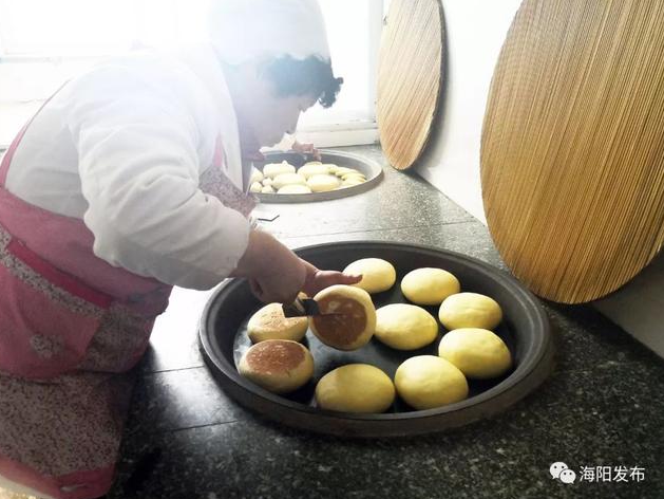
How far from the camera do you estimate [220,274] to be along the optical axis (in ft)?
1.77

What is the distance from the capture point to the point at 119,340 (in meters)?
0.76

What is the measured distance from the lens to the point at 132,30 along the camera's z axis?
223cm

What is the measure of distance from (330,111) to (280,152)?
1.10 feet

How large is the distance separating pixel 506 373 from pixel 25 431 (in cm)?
74

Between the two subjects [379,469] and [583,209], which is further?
[583,209]

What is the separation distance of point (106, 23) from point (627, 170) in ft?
7.50

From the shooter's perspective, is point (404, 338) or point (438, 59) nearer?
point (404, 338)

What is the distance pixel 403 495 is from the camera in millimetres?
525

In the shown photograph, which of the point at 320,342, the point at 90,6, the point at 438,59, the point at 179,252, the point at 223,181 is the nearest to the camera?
the point at 179,252

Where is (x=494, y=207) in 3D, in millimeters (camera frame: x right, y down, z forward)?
(330, -85, 1006)

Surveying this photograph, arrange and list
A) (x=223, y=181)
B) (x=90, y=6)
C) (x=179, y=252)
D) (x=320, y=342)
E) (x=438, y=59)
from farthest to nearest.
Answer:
(x=90, y=6)
(x=438, y=59)
(x=320, y=342)
(x=223, y=181)
(x=179, y=252)

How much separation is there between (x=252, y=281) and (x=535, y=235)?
1.66 feet

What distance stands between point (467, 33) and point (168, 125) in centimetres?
99

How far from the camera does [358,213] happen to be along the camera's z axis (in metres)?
1.37

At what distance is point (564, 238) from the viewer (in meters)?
0.80

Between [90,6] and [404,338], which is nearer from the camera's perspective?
[404,338]

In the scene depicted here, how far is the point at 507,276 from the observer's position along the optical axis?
0.93 meters

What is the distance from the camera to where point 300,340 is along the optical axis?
882 millimetres

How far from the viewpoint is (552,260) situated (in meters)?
0.83

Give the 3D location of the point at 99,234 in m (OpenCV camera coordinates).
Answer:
(-0.23, -0.02, 0.49)

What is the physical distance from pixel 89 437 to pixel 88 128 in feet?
1.66

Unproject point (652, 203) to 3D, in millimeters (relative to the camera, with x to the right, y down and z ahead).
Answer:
(409, -58, 632)
